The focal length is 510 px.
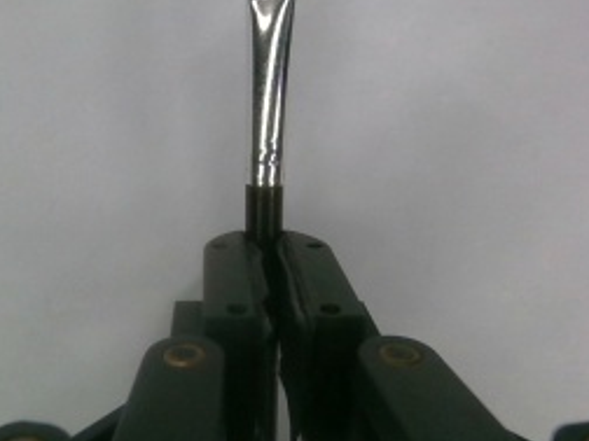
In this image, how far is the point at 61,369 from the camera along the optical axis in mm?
120

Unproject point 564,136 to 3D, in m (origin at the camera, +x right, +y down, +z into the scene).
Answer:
(0.074, -0.023, 0.156)

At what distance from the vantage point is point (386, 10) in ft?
0.470

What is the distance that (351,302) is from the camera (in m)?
0.083

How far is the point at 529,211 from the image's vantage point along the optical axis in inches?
6.02

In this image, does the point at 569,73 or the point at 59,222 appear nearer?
the point at 59,222

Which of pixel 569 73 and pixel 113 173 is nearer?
pixel 113 173

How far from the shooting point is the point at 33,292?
0.119 metres

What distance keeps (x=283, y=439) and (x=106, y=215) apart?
7.0cm

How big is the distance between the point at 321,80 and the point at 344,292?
7.2 centimetres

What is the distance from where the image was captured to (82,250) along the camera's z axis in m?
0.122

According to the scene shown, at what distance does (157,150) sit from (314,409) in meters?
0.077

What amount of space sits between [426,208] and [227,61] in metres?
0.066

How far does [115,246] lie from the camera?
12.4 centimetres

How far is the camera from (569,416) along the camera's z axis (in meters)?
0.155

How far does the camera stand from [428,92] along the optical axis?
0.146 metres

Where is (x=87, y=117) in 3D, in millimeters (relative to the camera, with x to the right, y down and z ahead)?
(-52, -26, 123)

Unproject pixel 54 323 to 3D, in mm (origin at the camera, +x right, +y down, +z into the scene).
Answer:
(-60, 26, 120)

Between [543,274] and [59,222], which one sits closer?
[59,222]

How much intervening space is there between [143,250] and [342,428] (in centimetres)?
6.9
